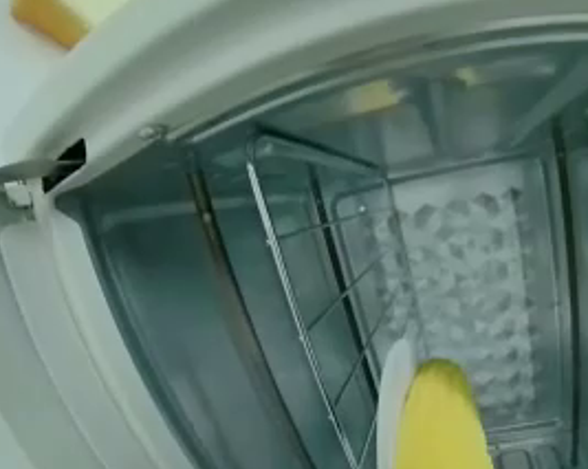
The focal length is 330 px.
Tell me the distance from the viewpoint to the spot at (556, 232). Give it in mm.

223

depth from camera for the spot at (364, 214)
Give it in mm.

291

Quick sanity check: the spot at (481, 348) more than 580 millimetres out from the camera?

No

Report the depth value at the spot at (456, 296). Give it in mm.

278

For this image, determine the depth of the spot at (426, 238). Give it in mm.

281

Give me the depth of the spot at (377, 210). Give it in mm.

291

